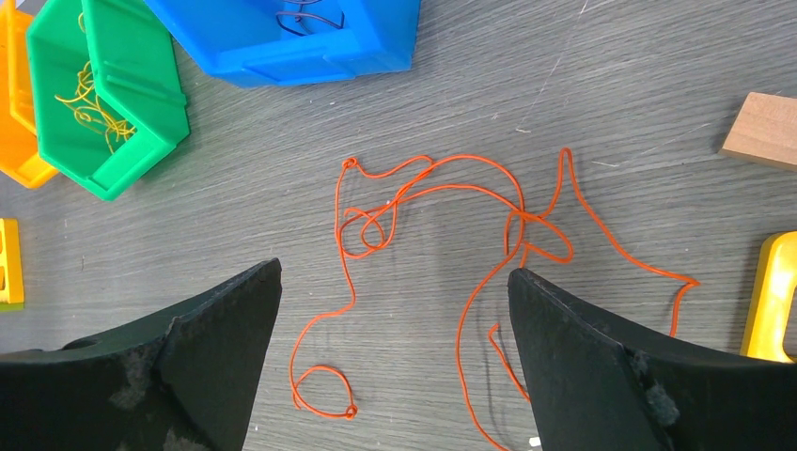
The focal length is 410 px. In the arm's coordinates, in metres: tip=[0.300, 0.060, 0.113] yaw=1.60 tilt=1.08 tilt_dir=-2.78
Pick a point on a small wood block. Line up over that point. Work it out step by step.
Small wood block: pixel (763, 130)
Where the gripper would land: (485, 273)
Gap right in the picture ≈ 0.125 m
Gap up in the picture ≈ 0.059 m
Picture right, in the arm's axes = (cos(yaw), sin(yaw)) = (cos(1.60), sin(1.60)) = (-0.029, 1.000)
Picture up, in the arm's axes = (-sin(yaw), cos(yaw)) = (-1.000, -0.029)
Move = gap right · picture right + gap up · picture up = 0.125 · (-0.029, 1.000) + 0.059 · (-1.000, -0.029) = (-0.063, 0.123) m
Goal = tip + move = (0.300, 0.060) + (-0.063, 0.123) = (0.237, 0.183) m
Distance to move = √((-0.063)² + 0.123²) = 0.138 m
Lined up before the move (within 0.02 m)? 0.138 ≥ 0.02, so no
